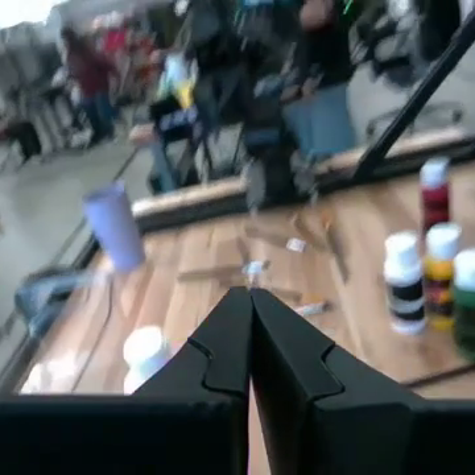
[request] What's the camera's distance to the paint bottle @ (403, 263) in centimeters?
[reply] Looking through the camera, the paint bottle @ (403, 263) is about 39.1 cm away.
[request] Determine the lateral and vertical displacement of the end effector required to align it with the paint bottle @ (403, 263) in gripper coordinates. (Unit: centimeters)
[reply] To center the paint bottle @ (403, 263) on the tool axis, the gripper moves 16.5 cm right and 9.7 cm down.
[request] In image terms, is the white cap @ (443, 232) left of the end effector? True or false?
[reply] false
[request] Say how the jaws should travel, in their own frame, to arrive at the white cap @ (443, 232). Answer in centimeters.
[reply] Using the gripper's own axes, the move from the fingertips to the white cap @ (443, 232) is 20.0 cm right, 6.9 cm down and 26.9 cm forward.
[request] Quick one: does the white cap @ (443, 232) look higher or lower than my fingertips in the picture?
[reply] In the picture, the white cap @ (443, 232) appears higher than the fingertips.
